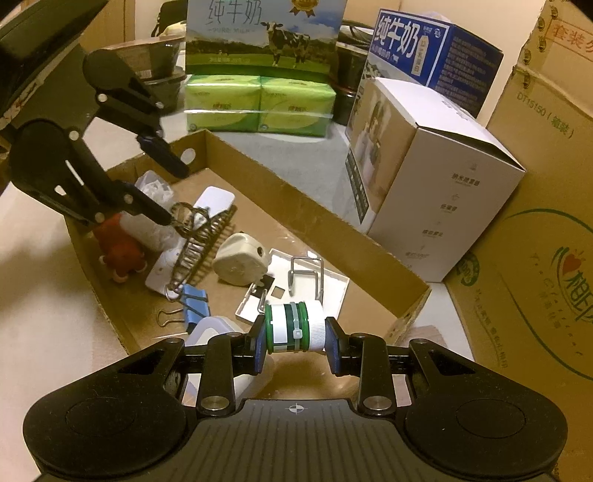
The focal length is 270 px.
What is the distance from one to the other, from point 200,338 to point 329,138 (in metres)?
0.44

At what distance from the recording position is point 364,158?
0.25 m

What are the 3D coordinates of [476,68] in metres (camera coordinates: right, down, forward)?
(0.210, -0.220, 0.214)

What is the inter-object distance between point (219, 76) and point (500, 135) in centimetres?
44.2

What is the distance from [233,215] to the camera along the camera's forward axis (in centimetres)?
32.1

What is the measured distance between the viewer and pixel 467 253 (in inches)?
10.85

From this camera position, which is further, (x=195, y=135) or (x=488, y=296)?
(x=195, y=135)

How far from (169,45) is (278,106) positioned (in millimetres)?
260

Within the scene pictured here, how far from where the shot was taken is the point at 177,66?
1.458 feet

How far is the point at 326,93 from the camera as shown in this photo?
0.42 m

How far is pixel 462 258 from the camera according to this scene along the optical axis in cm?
28.3

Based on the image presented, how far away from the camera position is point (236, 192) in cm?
34.5

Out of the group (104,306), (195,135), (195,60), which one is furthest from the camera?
(195,60)

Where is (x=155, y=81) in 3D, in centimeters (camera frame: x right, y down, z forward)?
(-27.6, -34.6, 41.4)

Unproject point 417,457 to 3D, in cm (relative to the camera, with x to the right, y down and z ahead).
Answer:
(2.3, 3.8, 3.9)

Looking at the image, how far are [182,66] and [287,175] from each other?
14.51 inches

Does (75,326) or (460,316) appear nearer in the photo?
(75,326)

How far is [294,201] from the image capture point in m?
0.29

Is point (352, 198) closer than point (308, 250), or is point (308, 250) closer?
point (352, 198)

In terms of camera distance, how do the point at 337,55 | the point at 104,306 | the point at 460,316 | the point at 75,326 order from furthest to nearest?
1. the point at 337,55
2. the point at 460,316
3. the point at 75,326
4. the point at 104,306

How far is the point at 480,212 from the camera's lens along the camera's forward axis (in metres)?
0.22

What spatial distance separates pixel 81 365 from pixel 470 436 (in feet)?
0.92

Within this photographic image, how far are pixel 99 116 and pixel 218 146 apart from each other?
18.8cm
